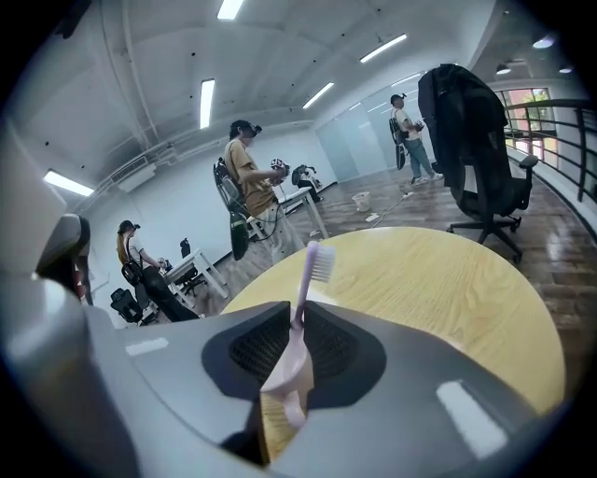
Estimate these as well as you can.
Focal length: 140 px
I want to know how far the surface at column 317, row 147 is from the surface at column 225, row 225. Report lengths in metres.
4.31

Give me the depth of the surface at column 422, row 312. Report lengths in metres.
0.16

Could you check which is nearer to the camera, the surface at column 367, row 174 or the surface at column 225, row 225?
surface at column 225, row 225

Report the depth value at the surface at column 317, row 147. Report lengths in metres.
4.82

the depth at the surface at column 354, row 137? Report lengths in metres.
3.78

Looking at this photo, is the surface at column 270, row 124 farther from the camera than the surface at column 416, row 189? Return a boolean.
true

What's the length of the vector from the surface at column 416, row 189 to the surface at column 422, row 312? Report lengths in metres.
2.52

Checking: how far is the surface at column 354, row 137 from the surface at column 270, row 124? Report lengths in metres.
2.69

